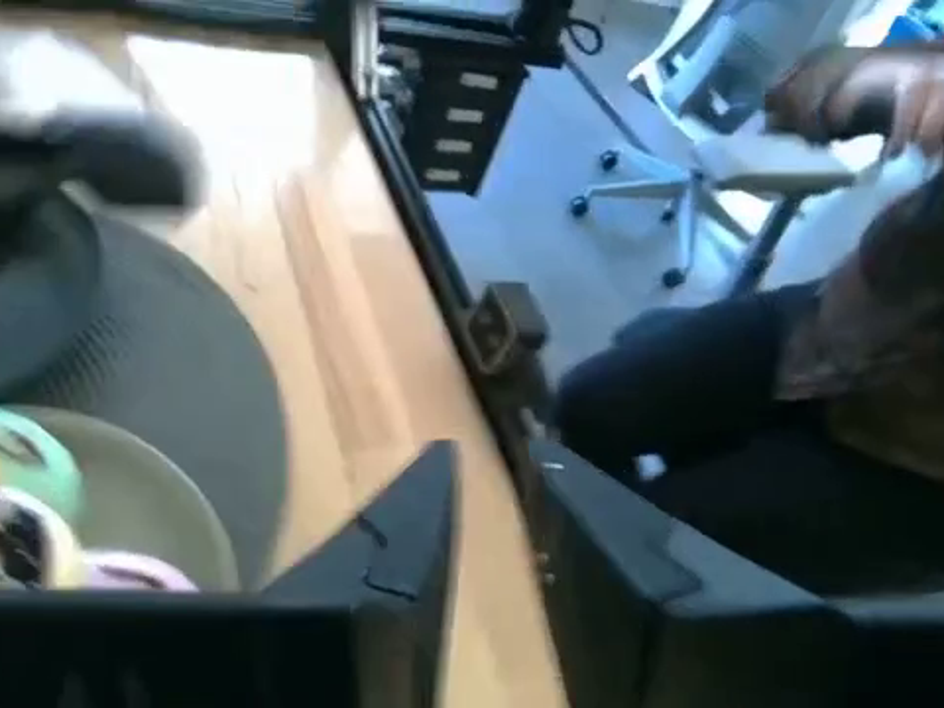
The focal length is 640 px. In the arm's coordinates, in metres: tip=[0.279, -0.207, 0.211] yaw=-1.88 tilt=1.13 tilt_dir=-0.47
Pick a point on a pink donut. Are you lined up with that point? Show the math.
Pink donut: pixel (118, 571)
Where the gripper would land if it went straight down: below the picture
Gap right in the picture: about -0.076 m
Gap up in the picture: about 0.048 m
Picture right, in the arm's axes = (cos(yaw), sin(yaw)) = (cos(-1.88), sin(-1.88)) = (-0.304, -0.953)
Picture up, in the arm's axes = (-sin(yaw), cos(yaw)) = (0.953, -0.304)
Move = gap right * picture right + gap up * picture up = -0.076 * (-0.304, -0.953) + 0.048 * (0.953, -0.304) = (0.069, 0.058) m
New position = tip + move = (0.279, -0.207) + (0.069, 0.058) = (0.348, -0.149) m
Distance to move = sqrt(0.069^2 + 0.058^2) = 0.090 m
Lined up (within 0.02 m)? 0.090 >= 0.02, so no
